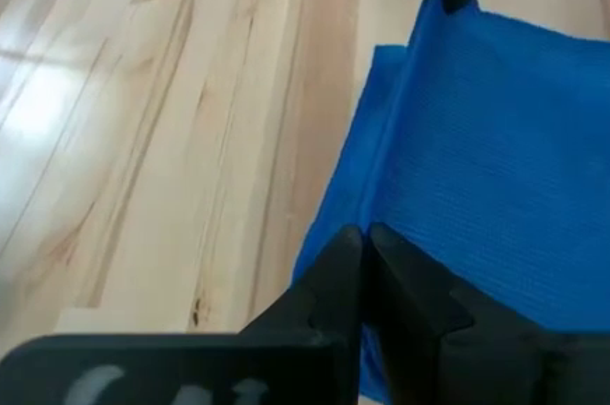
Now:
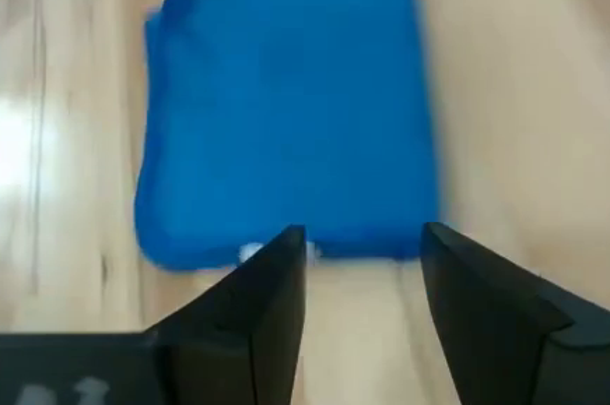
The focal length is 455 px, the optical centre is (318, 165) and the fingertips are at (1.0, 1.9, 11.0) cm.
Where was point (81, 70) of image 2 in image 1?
[226, 71]
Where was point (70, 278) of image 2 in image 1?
[149, 293]
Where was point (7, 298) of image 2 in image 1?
[57, 292]
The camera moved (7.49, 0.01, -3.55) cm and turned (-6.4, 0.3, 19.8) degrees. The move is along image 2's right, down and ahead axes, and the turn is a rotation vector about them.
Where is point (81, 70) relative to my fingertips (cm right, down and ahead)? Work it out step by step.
Match in image 1: (226, 71)
Lens distortion: small
Without the rotation = (226, 71) rotated by (6.4, -0.3, -19.8) degrees = (185, 56)
Parallax in x = 185 − 81 = 104 px
Pixels from centre = 185 − 318 = -133 px
Depth = (focal length × move right − pixels from centre × move ahead) / parallax = (455 × 7.49 − (-133) × (-3.55)) / 104 = (3407.95 − 472.15) / 104 = 2935.8 / 104 = 28.2 cm
Right of the camera ≈ -14.8 cm
Down from the camera ≈ -6.0 cm
From the fingertips = (right, down, depth) − fingertips = (-14.8, -6.0, 28.2) − (1.0, 1.9, 11.0) = (-15.8, -7.9, 17.2) cm
If I closed now, would that point be between the fingertips? no
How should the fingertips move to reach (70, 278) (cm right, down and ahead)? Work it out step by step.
Match in image 1: (149, 293)
Lens distortion: small
Without the rotation = (149, 293) rotated by (6.4, -0.3, -19.8) degrees = (195, 289)
Parallax in x = 195 − 70 = 125 px
Pixels from centre = 195 − 318 = -123 px
Depth = (focal length × move right − pixels from centre × move ahead) / parallax = (455 × 7.49 − (-123) × (-3.55)) / 125 = (3407.95 − 436.65) / 125 = 2971.3 / 125 = 23.8 cm
Right of the camera ≈ -13.1 cm
Down from the camera ≈ 6.0 cm
From the fingertips = (right, down, depth) − fingertips = (-13.1, 6.0, 23.8) − (1.0, 1.9, 11.0) = (-14.1, 4.1, 12.8) cm
If I closed now, would that point be between the fingertips? no
